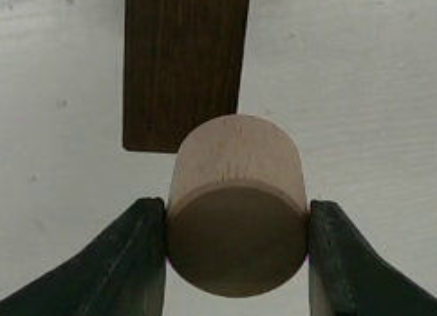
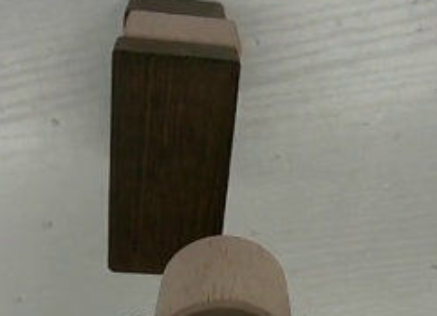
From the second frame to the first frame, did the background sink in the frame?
no
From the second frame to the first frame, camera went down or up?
down
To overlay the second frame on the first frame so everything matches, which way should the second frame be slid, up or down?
up
